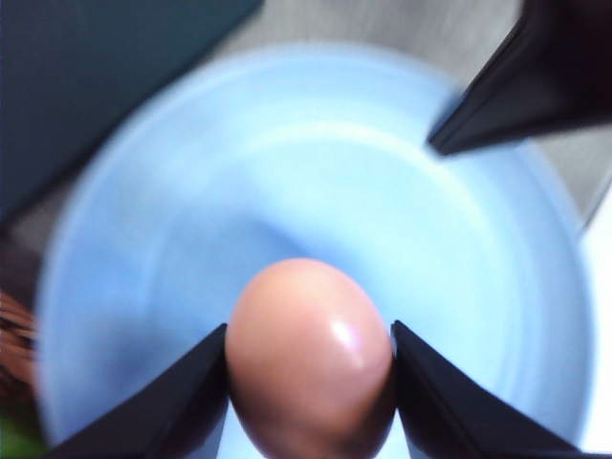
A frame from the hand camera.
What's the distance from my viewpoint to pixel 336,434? Approximately 106 mm.
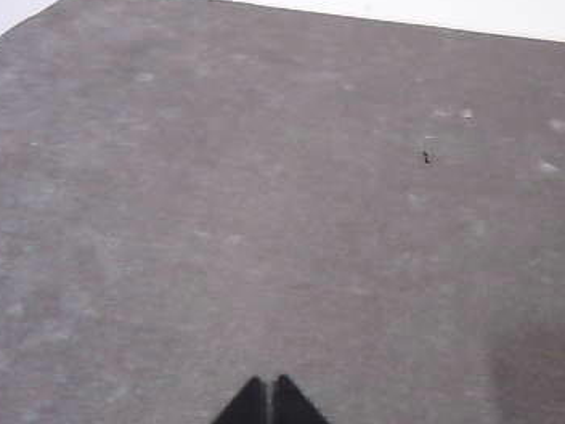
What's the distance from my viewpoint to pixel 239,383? Approximately 292 mm.
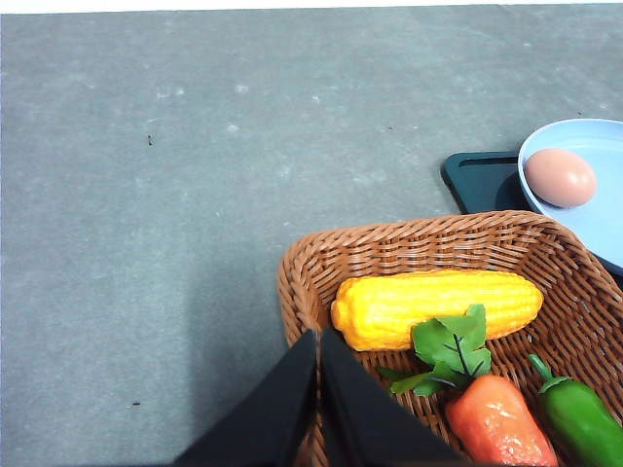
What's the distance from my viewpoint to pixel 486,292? Approximately 264 mm.
